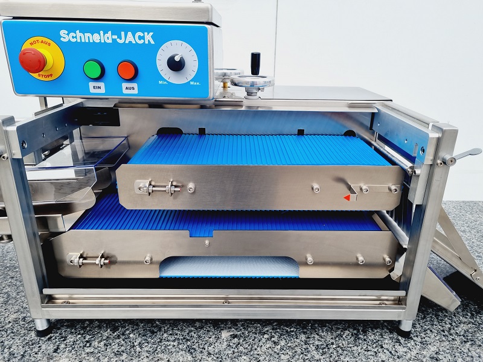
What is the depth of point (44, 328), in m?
0.592
